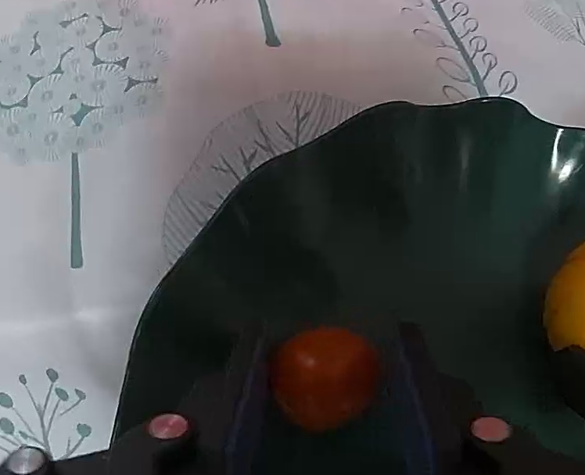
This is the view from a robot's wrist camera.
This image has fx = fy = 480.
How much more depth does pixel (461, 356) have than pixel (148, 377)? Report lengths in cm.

Around 2.8 centimeters, I think.

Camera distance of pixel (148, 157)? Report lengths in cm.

Approximately 16.4 centimeters.

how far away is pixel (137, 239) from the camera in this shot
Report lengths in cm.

Depth: 15.5 centimeters.

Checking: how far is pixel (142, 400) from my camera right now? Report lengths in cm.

11.7 centimeters.

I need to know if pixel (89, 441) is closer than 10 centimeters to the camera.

No.

